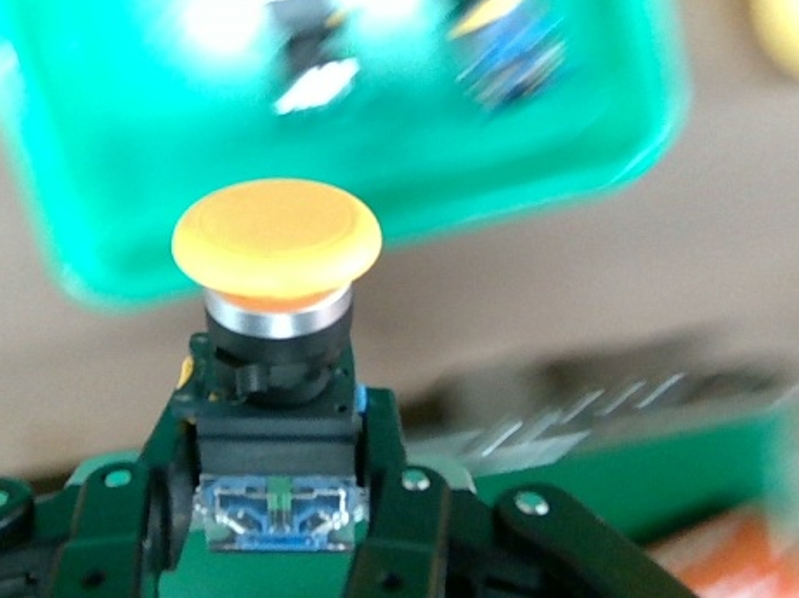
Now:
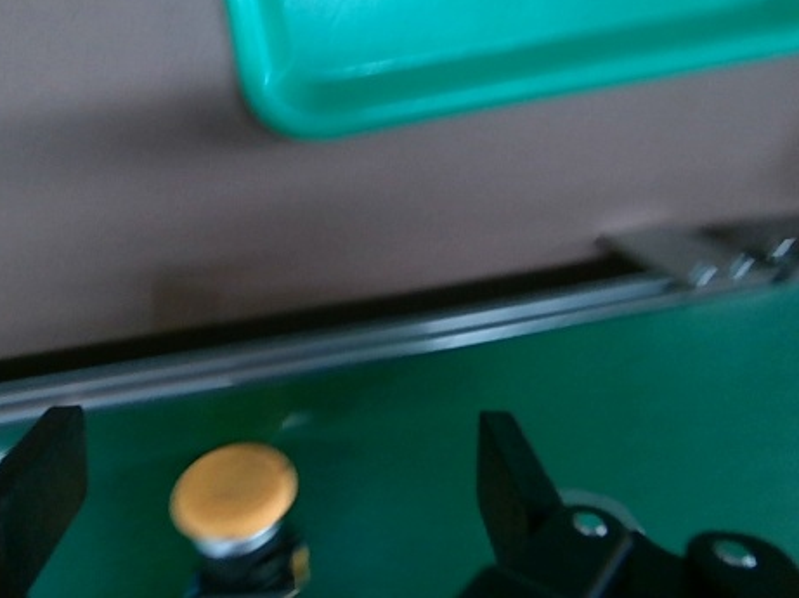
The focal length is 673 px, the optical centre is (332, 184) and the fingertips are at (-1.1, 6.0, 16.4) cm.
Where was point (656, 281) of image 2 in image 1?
[463, 435]
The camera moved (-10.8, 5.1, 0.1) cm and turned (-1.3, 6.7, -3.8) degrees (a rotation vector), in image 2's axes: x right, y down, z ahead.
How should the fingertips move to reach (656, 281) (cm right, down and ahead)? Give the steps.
Match in image 1: (463, 435)
Lens distortion: small
With the camera's turn undone = (463, 435) rotated by (1.3, -6.7, 3.8) degrees = (366, 420)
Shift in x = 366 - 656 = -290 px
Pixels from centre = 366 - 332 = 34 px
Depth = (focal length * move right - pixels from centre * move ahead) / shift = (673 * (-10.8) - 34 * 0.1) / (-290) = (-7268.4 - 3.4) / (-290) = -7271.8 / (-290) = 25.1 cm
Right of the camera = (x - centre x) * depth / focal length = (656 - 332) * 25.1 / 673 = 12.1 cm
Down from the camera = (y - centre y) * depth / focal length = (281 - 184) * 25.1 / 673 = 3.6 cm
Offset = (right, down, depth) - fingertips = (12.1, 3.6, 25.1) - (-1.1, 6.0, 16.4) = (13.2, -2.4, 8.7) cm
Between the fingers? no
